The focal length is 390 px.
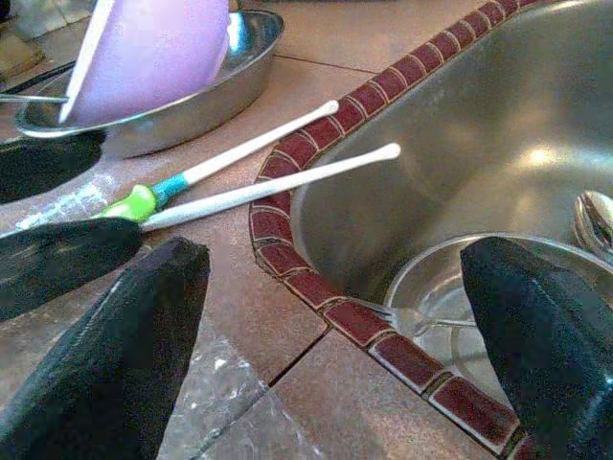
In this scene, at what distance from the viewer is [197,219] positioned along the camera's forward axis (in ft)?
0.56

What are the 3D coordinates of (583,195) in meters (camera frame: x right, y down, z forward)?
(0.216, -0.023, 0.301)

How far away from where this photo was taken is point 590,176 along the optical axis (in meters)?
0.32

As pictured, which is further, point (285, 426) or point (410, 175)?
point (410, 175)

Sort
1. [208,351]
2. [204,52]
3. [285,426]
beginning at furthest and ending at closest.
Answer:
[204,52], [208,351], [285,426]

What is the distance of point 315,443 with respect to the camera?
0.09 meters

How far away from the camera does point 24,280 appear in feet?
0.43

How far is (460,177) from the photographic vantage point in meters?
0.31

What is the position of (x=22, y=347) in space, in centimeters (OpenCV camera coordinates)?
(-10.3, 4.4, 13.8)

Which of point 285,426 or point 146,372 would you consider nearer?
point 146,372

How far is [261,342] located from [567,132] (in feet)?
1.07

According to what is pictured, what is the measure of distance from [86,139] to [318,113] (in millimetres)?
119

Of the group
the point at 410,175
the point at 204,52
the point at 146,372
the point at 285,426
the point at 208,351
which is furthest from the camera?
the point at 410,175

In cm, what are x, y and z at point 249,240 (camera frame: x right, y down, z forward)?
(-2.3, 0.6, 15.2)

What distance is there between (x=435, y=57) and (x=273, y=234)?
172 millimetres

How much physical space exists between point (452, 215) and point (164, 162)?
222mm

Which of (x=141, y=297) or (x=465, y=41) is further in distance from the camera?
(x=465, y=41)

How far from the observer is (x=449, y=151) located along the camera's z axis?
0.29 m

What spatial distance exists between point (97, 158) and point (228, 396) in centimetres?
15.1

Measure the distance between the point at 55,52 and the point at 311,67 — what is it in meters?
0.47

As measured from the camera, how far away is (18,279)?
5.08 inches

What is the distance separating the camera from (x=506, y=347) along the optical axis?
8.2 cm

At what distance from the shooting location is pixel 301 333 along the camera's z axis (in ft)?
0.38
